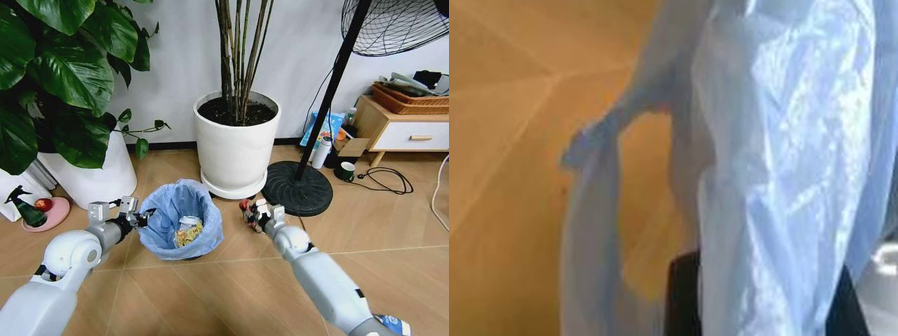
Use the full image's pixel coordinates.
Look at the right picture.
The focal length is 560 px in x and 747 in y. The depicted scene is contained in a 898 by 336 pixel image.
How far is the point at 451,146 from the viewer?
526 mm

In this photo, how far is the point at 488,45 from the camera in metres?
0.585

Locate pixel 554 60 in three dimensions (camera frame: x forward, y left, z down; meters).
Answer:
(0.587, 0.121, -0.081)

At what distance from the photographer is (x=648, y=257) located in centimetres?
50.0

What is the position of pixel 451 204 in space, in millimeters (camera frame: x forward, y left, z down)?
(500, 195, 25)

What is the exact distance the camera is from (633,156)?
546mm

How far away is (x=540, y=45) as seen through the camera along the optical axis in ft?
1.948

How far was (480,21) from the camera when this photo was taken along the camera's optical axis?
0.597 metres

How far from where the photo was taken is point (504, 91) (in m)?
0.562

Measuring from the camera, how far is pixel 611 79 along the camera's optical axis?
0.584 meters

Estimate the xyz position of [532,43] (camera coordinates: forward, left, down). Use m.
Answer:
(0.593, 0.145, -0.094)

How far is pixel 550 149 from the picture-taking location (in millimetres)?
538
